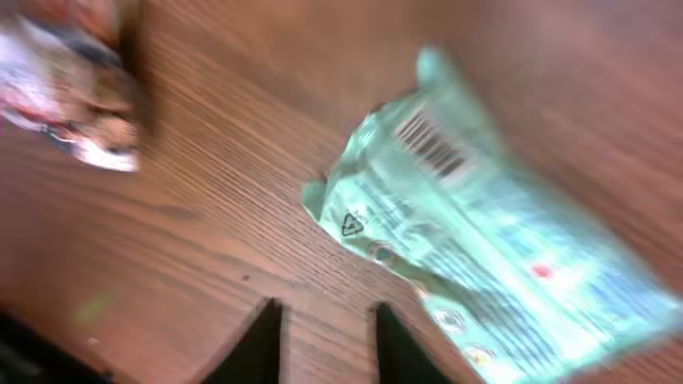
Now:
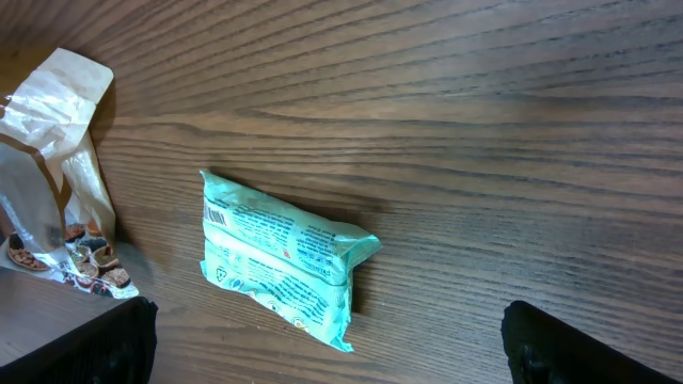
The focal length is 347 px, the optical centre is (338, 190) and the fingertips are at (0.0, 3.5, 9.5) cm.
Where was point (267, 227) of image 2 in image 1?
[537, 221]
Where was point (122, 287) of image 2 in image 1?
[112, 152]
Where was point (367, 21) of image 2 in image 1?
out of view
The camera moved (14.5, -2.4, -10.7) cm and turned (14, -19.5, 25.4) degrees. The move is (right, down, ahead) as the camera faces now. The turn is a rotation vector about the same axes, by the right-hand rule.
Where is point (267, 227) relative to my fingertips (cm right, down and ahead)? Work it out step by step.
Same point in image 1: (537, 221)
Lens distortion: small
With the camera's turn undone = (537, 221) rotated by (-14, 19.5, -25.4) degrees = (759, 177)
Disparity in x = 759 - 267 = 492 px
Pixels from centre = 759 - 338 = 421 px
Depth = (focal length * move right - pixels from centre * move ahead) / disparity = (347 * 14.5 - 421 * (-10.7)) / 492 = (5031.5 - (-4504.7)) / 492 = 9536.2 / 492 = 19.4 cm
Right of the camera = (x - centre x) * depth / focal length = (267 - 338) * 19.4 / 347 = -4.0 cm
Down from the camera = (y - centre y) * depth / focal length = (227 - 190) * 19.4 / 347 = 2.1 cm
Offset = (right, down, depth) - fingertips = (-4.0, 2.1, 19.4) - (0.0, 3.5, 9.5) = (-4.0, -1.4, 9.9) cm
Is that point where the fingertips would close? no
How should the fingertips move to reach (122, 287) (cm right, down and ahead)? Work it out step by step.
Same point in image 1: (112, 152)
Lens distortion: small
With the camera's turn undone = (112, 152) rotated by (-14, 19.5, -25.4) degrees = (269, 301)
Disparity in x = 269 - 122 = 147 px
Pixels from centre = 269 - 338 = -69 px
Depth = (focal length * move right - pixels from centre * move ahead) / disparity = (347 * 14.5 - (-69) * (-10.7)) / 147 = (5031.5 - 738.3) / 147 = 4293.2 / 147 = 29.2 cm
Right of the camera ~ -18.4 cm
Down from the camera ~ 8.2 cm
Offset = (right, down, depth) - fingertips = (-18.4, 8.2, 29.2) - (0.0, 3.5, 9.5) = (-18.4, 4.7, 19.7) cm
Is that point where the fingertips would close? no
